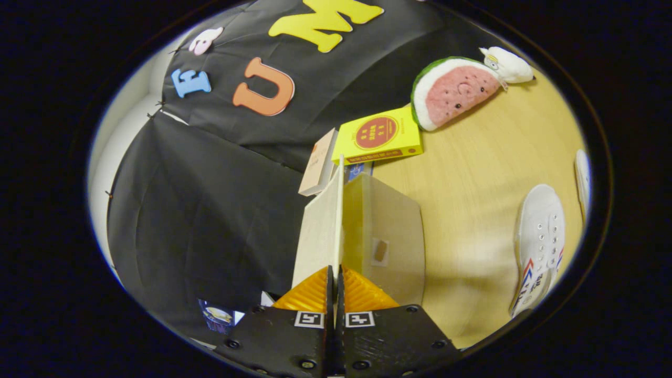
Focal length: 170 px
<question>closer one? the point at (336,72) / the point at (279,160)</question>
<answer>point at (336,72)</answer>
<question>If I'm looking through this camera, how far away is the point at (363,139) (cm)? Just the number.</question>
<answer>50.0</answer>
<question>What depth does the camera see the point at (483,201) at (cm)? Just the number.</question>
<answer>23.9</answer>
<question>Work out how far the point at (242,297) is from the point at (483,201). I need it in cm. Just the number.</question>
<answer>126.8</answer>
<question>dist the point at (281,149) to the point at (363,139) (cm)? Just the number.</question>
<answer>64.0</answer>
<question>Depth to the point at (242,297), please. I need it in cm. Just the number.</question>
<answer>72.2</answer>
<question>For my depth test, please say which of the point at (281,149) and the point at (214,219) is the farther object.</question>
<answer>point at (281,149)</answer>
